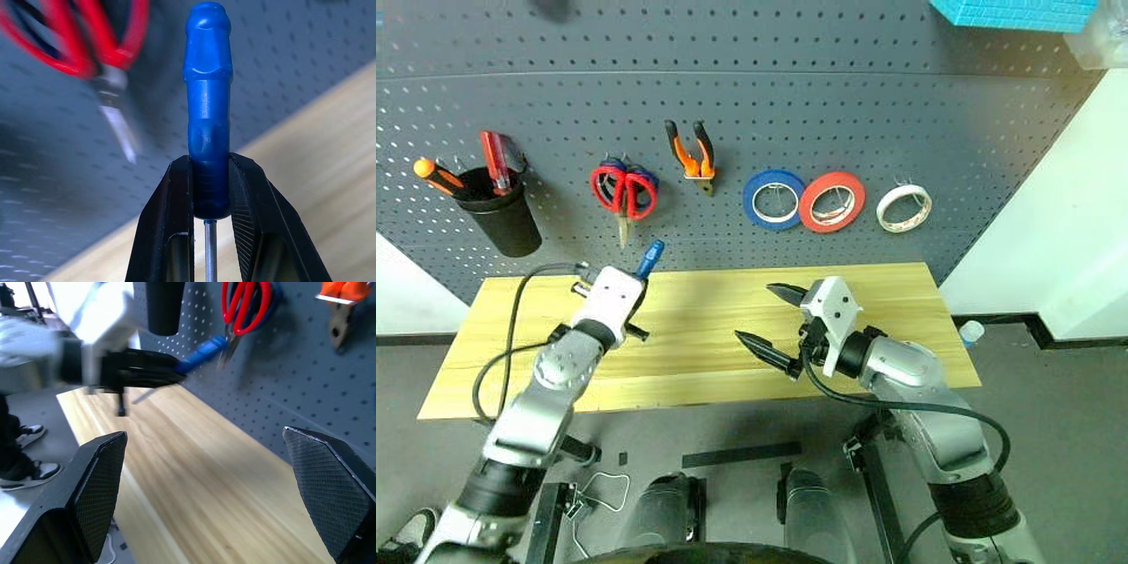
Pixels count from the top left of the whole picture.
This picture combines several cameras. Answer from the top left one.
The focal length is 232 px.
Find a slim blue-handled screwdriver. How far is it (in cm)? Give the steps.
Position in the image: (207, 87)
Opposite edges: (188, 141), (229, 141)
Apparent span = 229 - 188 = 41 px
True span ~ 1.7 cm
Depth = focal length * true span / apparent span = 232 * 1.7 / 41 = 9.6 cm
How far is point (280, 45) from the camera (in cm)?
25.3
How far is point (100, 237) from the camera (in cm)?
33.8
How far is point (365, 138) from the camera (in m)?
0.263
